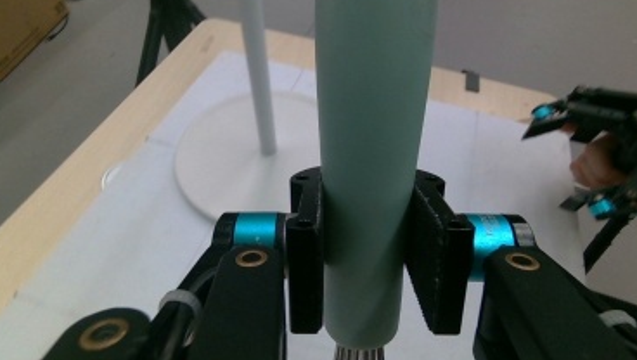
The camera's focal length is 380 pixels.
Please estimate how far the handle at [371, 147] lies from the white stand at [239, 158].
36.1 cm
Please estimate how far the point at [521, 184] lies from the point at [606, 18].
202.7 cm
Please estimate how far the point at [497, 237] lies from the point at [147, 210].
38.4 cm
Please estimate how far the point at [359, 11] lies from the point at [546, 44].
201.5 cm
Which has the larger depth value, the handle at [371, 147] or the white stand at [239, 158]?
The white stand
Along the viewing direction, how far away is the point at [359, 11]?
6.9 cm
